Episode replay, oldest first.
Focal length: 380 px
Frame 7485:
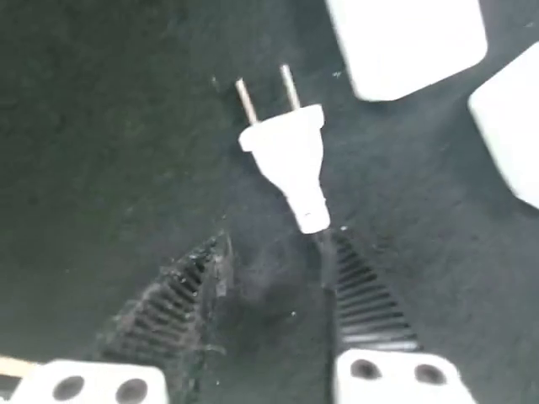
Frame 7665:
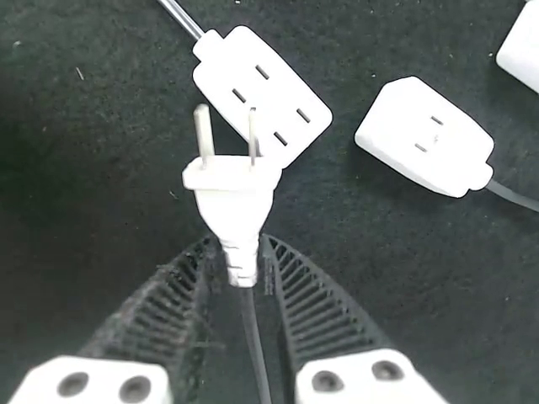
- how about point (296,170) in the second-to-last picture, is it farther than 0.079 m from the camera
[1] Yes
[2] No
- 1
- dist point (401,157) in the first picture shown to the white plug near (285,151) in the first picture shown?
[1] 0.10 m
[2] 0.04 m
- 2
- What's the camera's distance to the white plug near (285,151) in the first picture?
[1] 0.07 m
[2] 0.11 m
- 2
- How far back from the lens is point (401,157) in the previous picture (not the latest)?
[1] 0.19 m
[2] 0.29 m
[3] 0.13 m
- 3
